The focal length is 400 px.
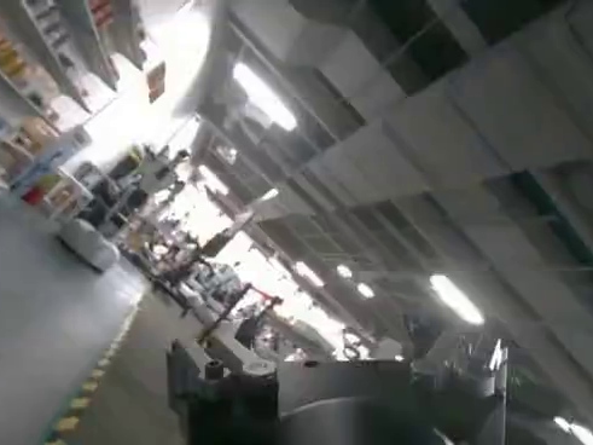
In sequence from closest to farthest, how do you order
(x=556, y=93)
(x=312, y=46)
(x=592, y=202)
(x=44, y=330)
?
(x=44, y=330), (x=556, y=93), (x=592, y=202), (x=312, y=46)

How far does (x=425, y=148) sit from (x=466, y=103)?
2.936 feet

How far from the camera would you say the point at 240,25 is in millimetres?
5770

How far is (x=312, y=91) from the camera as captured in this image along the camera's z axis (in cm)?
575.3

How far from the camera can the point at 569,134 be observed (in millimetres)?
2807

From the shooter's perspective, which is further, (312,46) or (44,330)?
(312,46)

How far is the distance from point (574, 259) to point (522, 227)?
0.76m

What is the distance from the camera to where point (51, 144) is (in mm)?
3623

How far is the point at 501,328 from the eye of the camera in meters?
6.31

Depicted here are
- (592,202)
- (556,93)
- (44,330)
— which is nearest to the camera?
(44,330)

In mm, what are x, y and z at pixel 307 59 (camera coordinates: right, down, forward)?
(151, -2189, 5326)

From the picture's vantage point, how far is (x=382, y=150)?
4.95m

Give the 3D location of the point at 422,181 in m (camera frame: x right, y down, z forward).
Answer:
(1.549, -0.497, 4.787)

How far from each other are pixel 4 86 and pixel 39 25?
2.055 ft

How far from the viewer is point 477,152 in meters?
3.69

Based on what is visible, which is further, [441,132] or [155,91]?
[155,91]

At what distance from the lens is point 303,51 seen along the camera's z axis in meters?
5.21

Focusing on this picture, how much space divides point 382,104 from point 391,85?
0.40 meters

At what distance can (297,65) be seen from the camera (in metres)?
5.66

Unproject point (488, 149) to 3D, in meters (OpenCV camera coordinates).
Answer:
(1.770, -0.673, 3.545)

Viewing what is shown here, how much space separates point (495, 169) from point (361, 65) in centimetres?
201.6

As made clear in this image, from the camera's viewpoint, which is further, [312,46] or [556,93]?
[312,46]

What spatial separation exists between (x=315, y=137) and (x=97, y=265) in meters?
4.01
